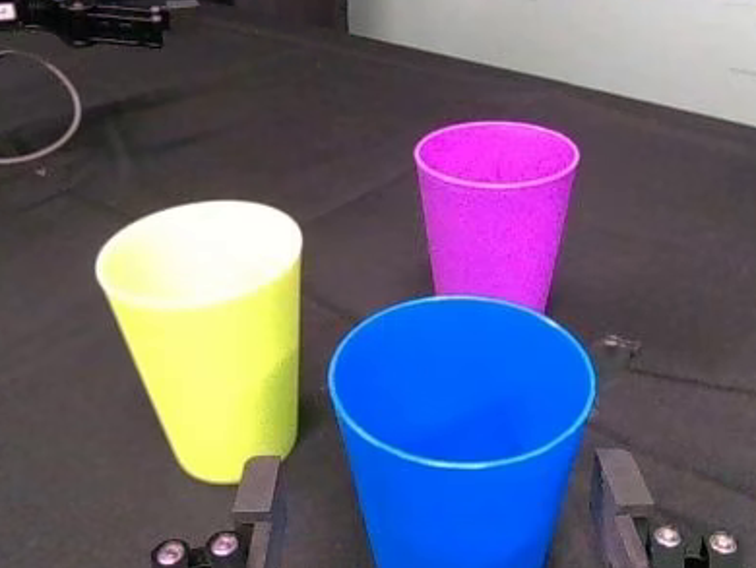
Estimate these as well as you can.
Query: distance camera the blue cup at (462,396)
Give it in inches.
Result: ~8.9 in.
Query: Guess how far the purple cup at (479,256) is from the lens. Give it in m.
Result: ~0.290 m.
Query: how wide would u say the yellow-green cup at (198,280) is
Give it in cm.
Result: ~5.2 cm.
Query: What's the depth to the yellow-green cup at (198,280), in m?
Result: ~0.269 m.
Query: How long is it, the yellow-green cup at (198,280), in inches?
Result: ~3.7 in.
